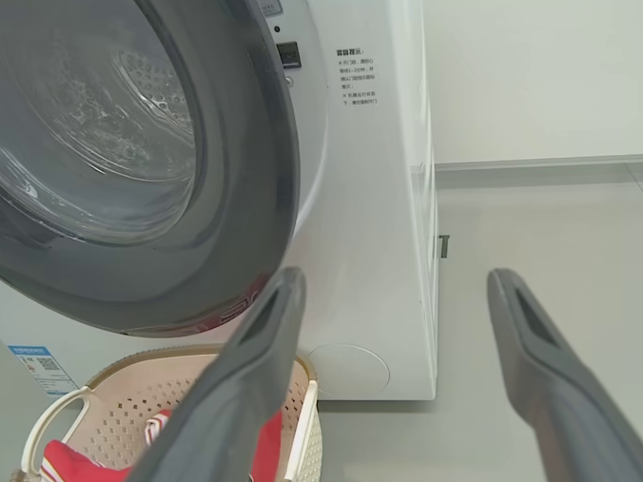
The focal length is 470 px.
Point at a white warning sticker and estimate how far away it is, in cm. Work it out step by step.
Pixel: (355, 63)
Opposite edges: (354, 48), (360, 106)
Size in the image = √((360 − 354)² + (106 − 48)²) = 58 px
Real size ≈ 4.2 cm
Distance = focal length × real size ÷ size in the image = 470 × 4.2 ÷ 58 = 34.0 cm
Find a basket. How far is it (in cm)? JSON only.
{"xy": [144, 384], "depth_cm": 55.8}
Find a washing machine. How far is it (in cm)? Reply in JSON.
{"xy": [123, 67], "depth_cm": 42.3}
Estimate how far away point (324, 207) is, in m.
0.43
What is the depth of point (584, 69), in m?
0.87
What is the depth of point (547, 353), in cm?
7.5
